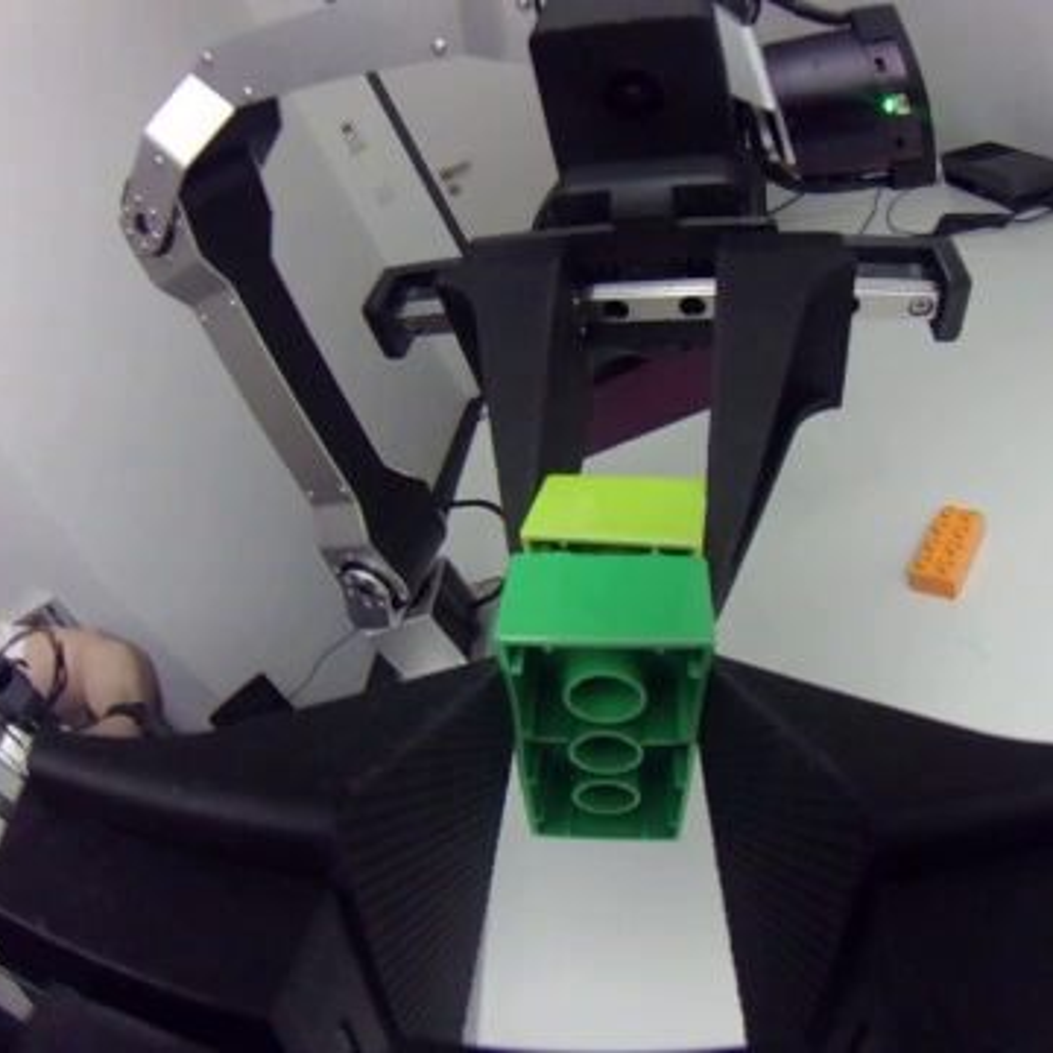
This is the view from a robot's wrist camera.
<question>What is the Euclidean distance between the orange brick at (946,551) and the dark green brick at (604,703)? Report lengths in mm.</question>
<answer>About 360 mm.</answer>
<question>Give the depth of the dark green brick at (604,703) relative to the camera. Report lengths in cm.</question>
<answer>Roughly 11.0 cm from the viewpoint.</answer>
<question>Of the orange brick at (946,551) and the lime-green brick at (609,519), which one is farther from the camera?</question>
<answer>My answer is the orange brick.</answer>
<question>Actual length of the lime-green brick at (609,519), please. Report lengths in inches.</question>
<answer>1.2 in, roughly.</answer>
